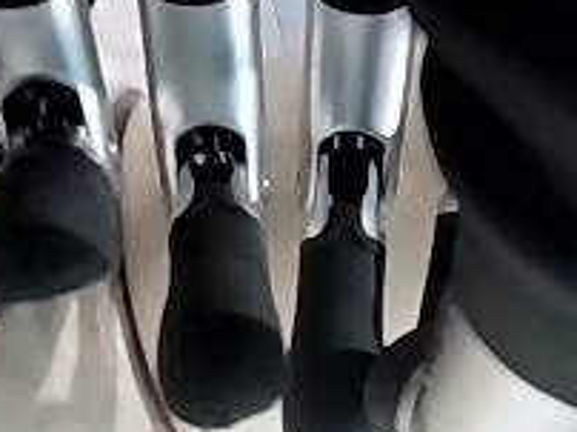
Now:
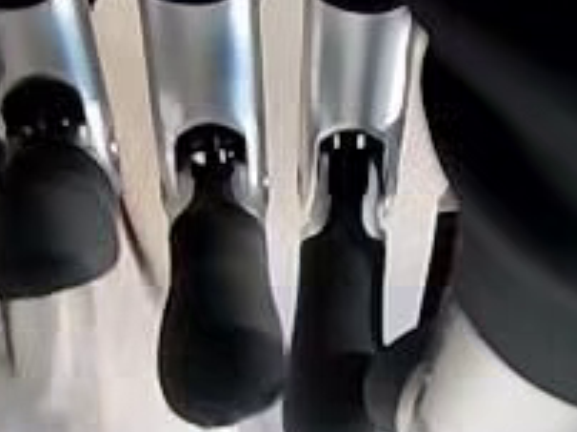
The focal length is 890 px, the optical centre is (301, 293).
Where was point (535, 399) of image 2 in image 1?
on the gripper
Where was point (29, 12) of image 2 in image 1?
on the gripper
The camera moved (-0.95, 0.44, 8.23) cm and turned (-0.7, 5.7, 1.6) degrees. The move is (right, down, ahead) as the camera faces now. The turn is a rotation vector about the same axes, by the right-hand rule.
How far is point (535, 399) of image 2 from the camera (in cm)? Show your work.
Same point in image 1: it moves with the camera, so can't triangulate
Estimated depth ≈ 8.8 cm
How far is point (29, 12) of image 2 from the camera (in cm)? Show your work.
Same point in image 1: it moves with the camera, so can't triangulate
Estimated depth ≈ 11.0 cm
